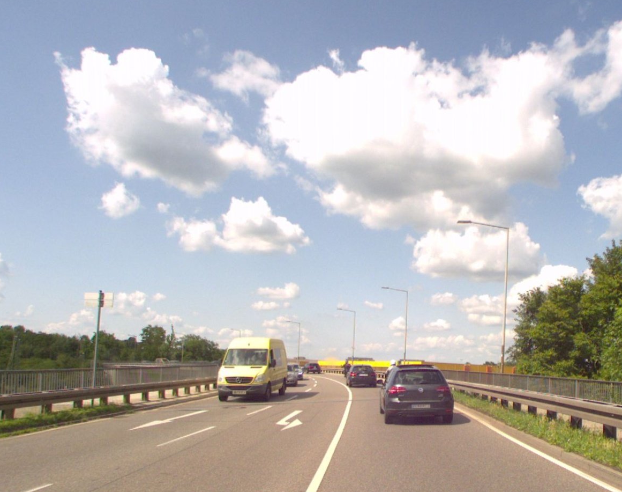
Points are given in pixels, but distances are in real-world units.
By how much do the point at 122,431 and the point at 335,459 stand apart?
6335mm

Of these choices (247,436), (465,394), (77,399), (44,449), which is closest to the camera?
(44,449)

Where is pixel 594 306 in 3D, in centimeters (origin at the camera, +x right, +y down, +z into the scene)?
(1192, 232, 2032)

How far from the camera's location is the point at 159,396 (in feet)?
70.4

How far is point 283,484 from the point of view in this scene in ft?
20.8

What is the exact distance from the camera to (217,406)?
717 inches

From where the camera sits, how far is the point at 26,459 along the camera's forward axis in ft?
28.5

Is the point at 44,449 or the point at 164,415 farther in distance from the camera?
the point at 164,415

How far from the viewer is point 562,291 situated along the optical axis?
22.7 m

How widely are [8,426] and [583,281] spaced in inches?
846

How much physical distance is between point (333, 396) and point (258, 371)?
4347 millimetres

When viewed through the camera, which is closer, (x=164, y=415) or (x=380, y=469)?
(x=380, y=469)

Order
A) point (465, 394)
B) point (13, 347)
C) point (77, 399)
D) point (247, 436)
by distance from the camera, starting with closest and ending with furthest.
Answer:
point (247, 436)
point (77, 399)
point (465, 394)
point (13, 347)

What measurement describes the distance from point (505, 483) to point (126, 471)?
5284 millimetres

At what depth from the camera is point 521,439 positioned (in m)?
9.00

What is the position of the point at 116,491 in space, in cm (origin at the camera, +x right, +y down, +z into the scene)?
(-231, 289, 619)

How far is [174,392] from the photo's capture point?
21.6 m

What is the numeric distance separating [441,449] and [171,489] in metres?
4.50

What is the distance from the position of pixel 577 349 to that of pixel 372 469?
19.3m

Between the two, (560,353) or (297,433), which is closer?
(297,433)

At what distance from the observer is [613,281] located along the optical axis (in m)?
20.1

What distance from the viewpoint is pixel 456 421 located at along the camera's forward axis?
38.4 feet

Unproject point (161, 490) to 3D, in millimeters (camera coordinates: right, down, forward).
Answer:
(-1778, 2862, 6109)
